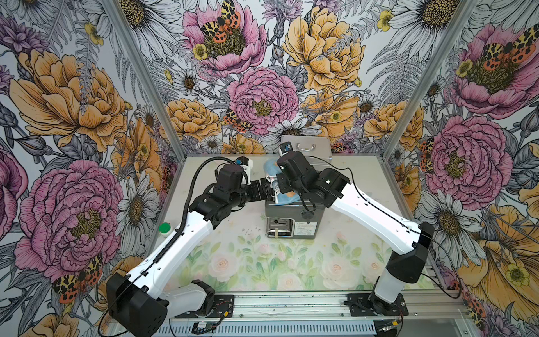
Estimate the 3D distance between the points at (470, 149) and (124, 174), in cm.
124.3
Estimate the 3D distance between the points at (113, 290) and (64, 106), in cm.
50.8
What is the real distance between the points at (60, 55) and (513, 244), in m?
1.344
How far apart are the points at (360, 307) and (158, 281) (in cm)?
67.6
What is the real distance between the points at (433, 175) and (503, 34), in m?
0.503
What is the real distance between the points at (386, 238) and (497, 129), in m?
0.541
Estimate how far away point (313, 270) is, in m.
0.838
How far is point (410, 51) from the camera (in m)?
0.854
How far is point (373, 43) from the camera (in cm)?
83.0
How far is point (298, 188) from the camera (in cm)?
54.3
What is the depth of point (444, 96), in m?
0.845
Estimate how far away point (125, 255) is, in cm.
80.4
